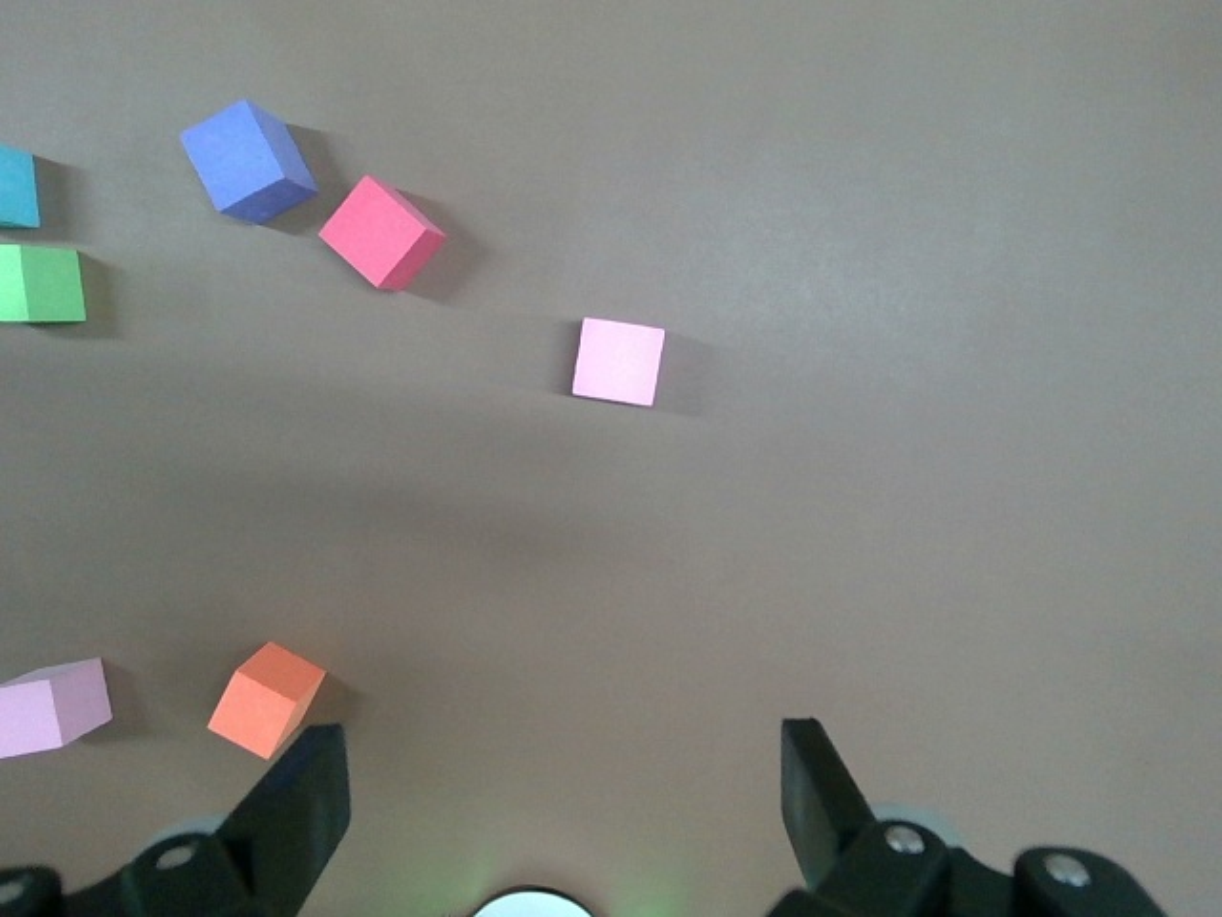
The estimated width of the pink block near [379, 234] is 0.071 m.
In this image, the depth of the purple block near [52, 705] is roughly 0.630 m.
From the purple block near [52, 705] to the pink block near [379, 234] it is 0.496 m.
